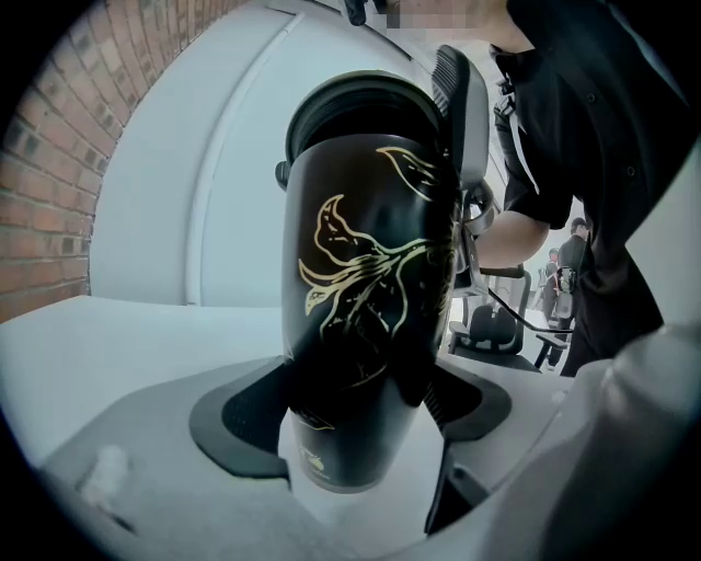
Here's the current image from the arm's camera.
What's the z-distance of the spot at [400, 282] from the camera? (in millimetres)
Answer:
Maybe 67 millimetres.
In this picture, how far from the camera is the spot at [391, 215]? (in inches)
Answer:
Estimated at 2.5 inches.
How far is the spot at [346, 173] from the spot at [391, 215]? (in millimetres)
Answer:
About 26 millimetres.
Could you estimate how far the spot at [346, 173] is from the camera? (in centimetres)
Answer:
Somewhere near 6.3 centimetres.
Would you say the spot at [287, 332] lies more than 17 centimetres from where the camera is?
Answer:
No
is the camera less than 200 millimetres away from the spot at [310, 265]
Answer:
Yes
